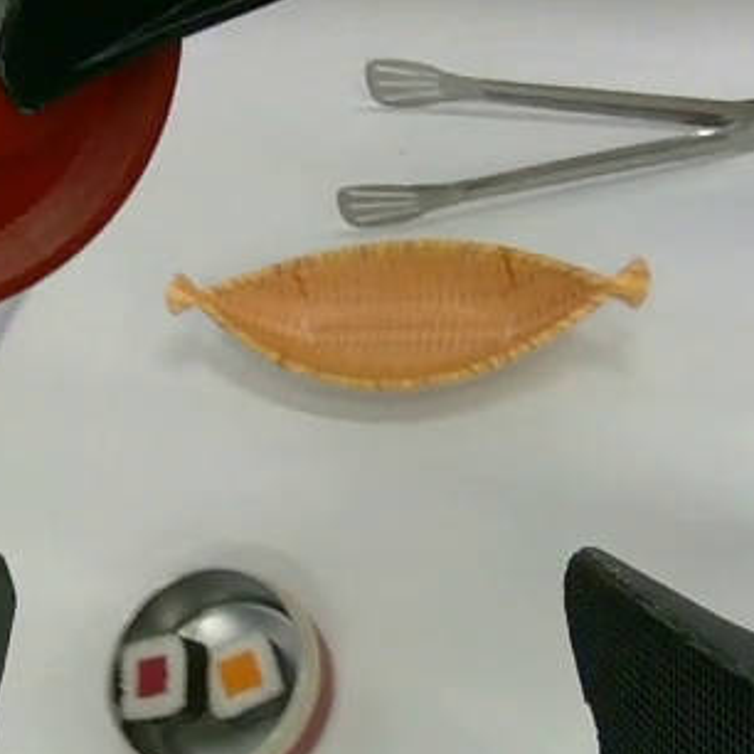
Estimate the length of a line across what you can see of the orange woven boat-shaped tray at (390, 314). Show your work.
True span ≈ 24.6 cm
Edges: (227, 331), (647, 293)
Span in the image = sqrt((647 - 227)^2 + (331 - 293)^2) = 422 px
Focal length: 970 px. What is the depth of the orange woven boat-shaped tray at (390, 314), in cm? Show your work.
Depth = focal length * true span / span in the image = 970 * 24.6 / 422 = 56.5 cm
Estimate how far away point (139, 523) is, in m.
0.61
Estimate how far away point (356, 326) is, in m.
0.62
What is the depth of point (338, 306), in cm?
62.4
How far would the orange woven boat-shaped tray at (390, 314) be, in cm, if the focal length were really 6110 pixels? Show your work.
Depth = focal length * true span / span in the image = 6110 * 24.6 / 422 = 356.2 cm
